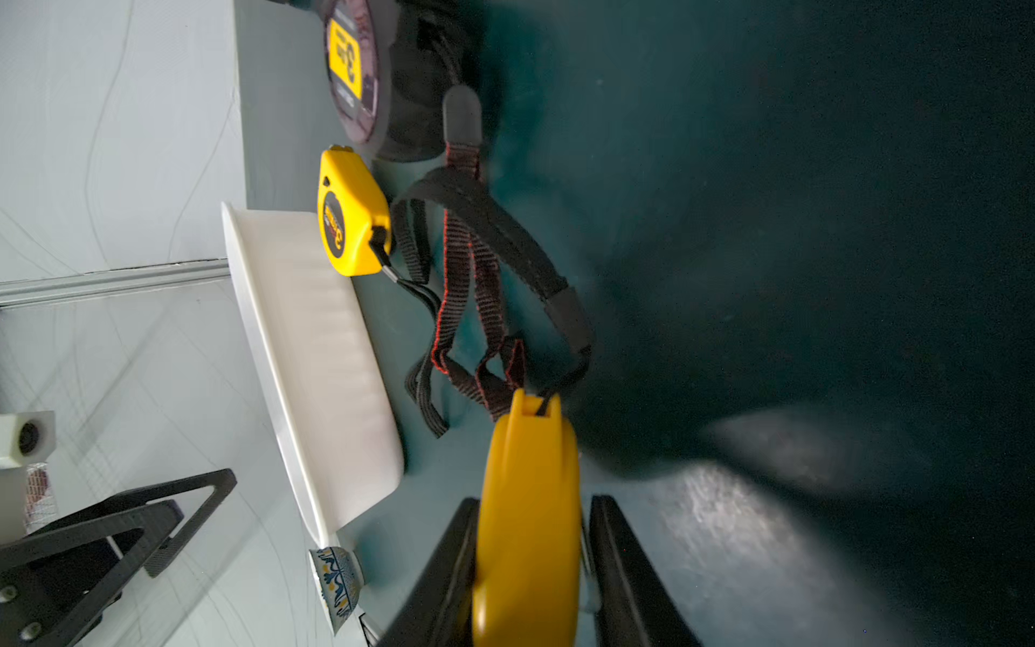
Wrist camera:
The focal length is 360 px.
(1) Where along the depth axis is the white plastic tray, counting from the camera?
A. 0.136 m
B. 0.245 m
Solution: B
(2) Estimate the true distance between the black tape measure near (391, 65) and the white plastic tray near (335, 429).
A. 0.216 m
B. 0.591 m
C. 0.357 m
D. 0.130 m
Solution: A
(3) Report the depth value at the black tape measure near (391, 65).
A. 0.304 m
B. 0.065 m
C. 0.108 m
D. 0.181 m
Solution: C
